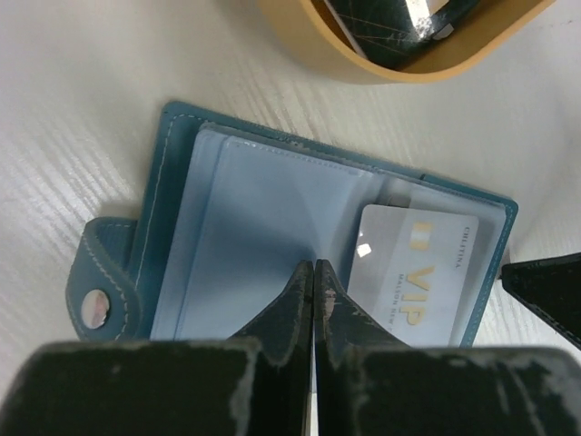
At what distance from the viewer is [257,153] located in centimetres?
13.1

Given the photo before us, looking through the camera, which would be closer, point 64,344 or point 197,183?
point 64,344

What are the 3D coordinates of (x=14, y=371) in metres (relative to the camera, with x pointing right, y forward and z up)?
(-0.092, 0.136, -0.051)

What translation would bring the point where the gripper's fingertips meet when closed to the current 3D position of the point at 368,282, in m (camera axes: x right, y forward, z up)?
(0.022, 0.006, -0.007)

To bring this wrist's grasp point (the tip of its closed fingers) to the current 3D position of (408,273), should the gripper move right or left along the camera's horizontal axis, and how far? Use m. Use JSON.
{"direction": "right", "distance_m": 0.039}

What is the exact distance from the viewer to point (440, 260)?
0.16 metres

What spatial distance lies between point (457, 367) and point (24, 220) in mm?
134

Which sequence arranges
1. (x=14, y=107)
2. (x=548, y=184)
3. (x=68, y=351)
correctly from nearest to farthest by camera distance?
(x=68, y=351)
(x=14, y=107)
(x=548, y=184)

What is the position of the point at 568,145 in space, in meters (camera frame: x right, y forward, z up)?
(0.134, 0.179, 0.035)

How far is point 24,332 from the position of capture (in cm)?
13.4

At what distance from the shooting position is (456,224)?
16.0 centimetres

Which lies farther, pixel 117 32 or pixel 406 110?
pixel 406 110

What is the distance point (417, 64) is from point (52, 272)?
134 millimetres

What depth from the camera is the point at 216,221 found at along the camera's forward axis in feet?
0.44

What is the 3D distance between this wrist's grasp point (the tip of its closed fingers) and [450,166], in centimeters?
7.3

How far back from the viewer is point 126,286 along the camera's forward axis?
0.12m

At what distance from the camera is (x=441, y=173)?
6.40 inches

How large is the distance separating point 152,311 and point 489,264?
0.487 feet

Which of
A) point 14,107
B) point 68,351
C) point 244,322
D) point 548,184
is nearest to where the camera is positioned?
point 68,351

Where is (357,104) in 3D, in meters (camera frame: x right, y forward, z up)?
(0.025, 0.144, 0.042)

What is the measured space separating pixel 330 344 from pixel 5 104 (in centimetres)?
11.3

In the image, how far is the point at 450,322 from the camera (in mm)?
171

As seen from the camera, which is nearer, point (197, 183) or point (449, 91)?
point (197, 183)

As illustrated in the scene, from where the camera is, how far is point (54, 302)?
13.4 centimetres

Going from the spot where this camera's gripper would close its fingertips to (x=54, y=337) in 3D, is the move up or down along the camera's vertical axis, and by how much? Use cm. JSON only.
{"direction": "down", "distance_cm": 2.1}

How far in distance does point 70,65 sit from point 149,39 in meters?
0.02
